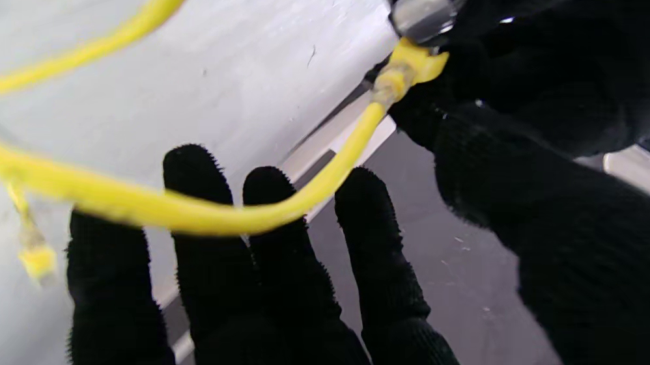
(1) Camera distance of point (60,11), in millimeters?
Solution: About 140mm.
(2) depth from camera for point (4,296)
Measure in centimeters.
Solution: About 21.5cm.
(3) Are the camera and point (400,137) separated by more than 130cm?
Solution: No.
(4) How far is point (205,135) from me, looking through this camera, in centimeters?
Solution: About 30.4cm.
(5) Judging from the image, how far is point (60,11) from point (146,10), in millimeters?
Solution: About 41mm.
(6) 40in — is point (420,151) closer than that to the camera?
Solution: Yes.
